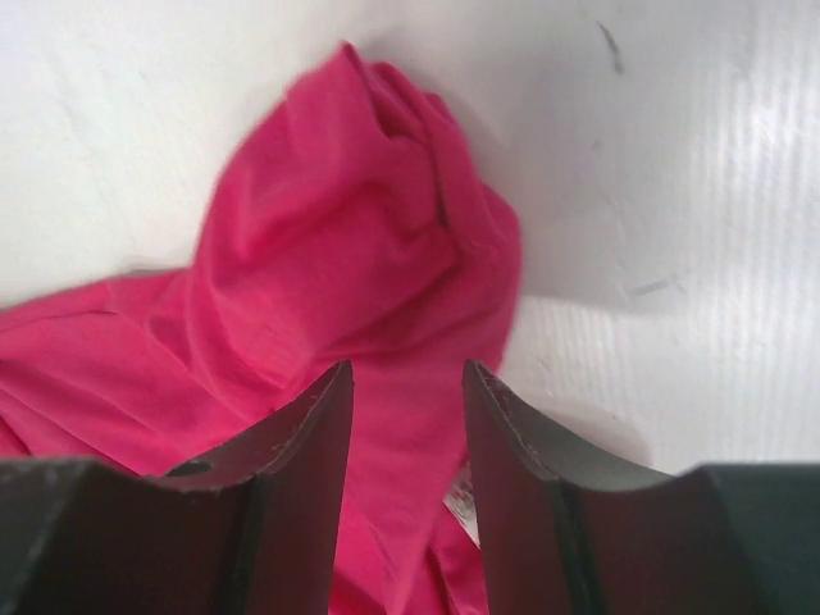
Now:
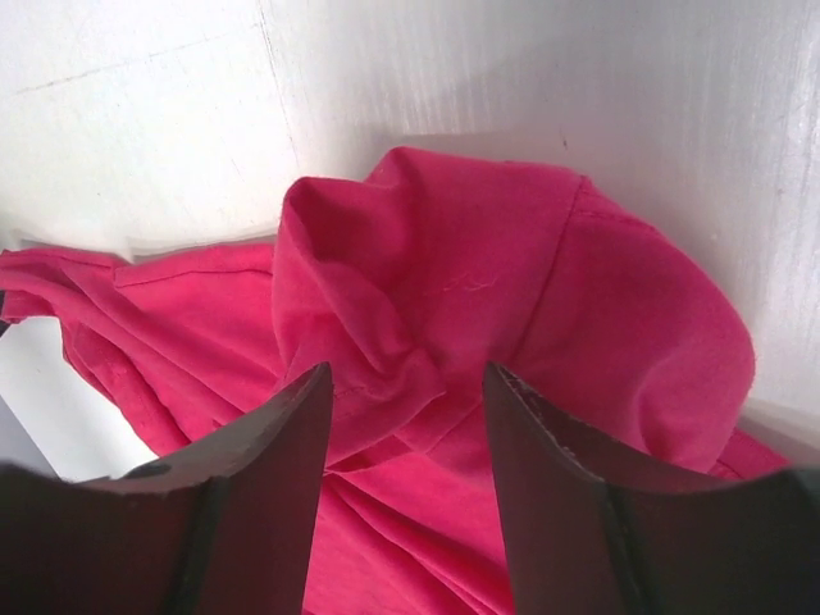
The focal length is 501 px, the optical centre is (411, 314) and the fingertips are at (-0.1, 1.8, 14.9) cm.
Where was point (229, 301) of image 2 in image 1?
[77, 342]
